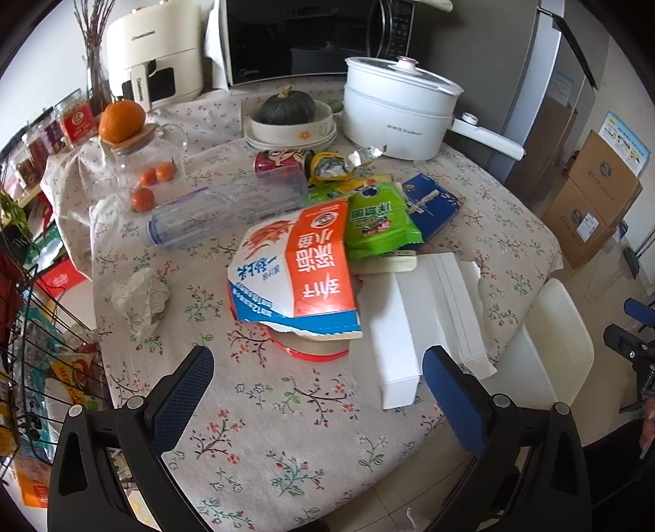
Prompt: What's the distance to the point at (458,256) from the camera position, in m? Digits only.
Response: 0.315

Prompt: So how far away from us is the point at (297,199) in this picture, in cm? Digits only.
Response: 31.9

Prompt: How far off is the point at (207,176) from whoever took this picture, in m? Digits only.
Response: 0.392

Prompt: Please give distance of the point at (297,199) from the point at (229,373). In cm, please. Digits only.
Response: 22.6

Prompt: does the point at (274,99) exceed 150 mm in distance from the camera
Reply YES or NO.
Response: YES

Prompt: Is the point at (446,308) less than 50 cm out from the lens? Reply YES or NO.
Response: YES

